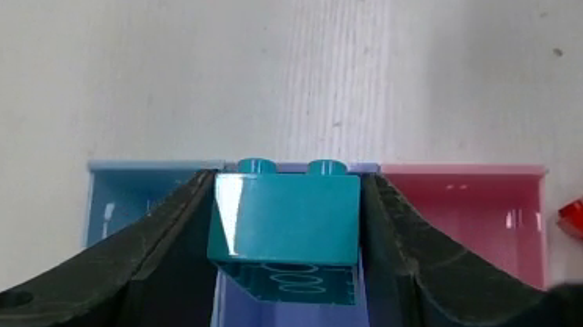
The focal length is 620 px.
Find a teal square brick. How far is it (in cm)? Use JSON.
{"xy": [284, 230], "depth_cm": 12.7}
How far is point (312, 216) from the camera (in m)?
0.128
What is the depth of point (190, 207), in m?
0.118
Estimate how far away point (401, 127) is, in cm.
36.4
